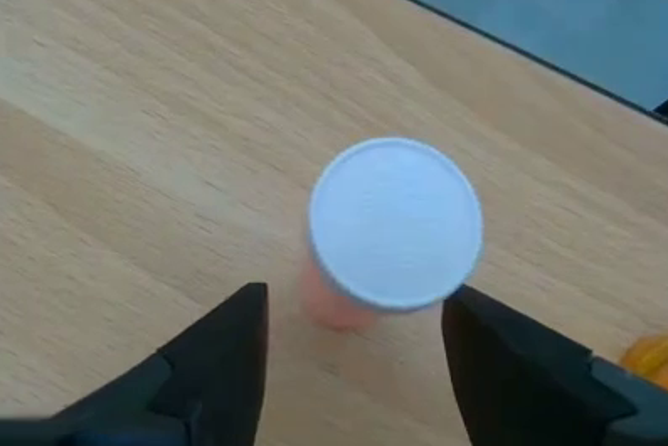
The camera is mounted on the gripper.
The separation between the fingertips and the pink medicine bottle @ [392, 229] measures 33 millimetres.
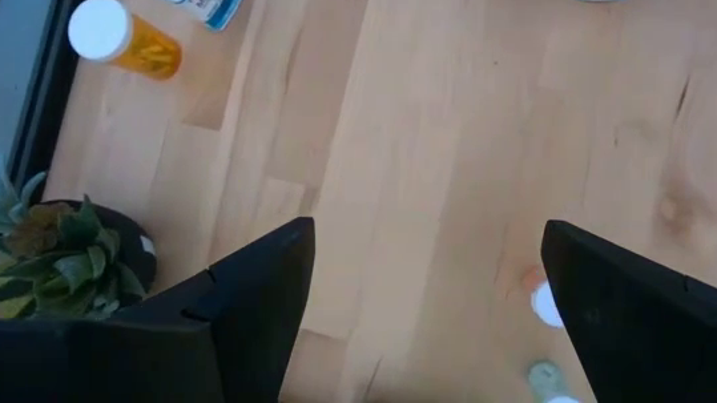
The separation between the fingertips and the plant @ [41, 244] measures 267 millimetres.
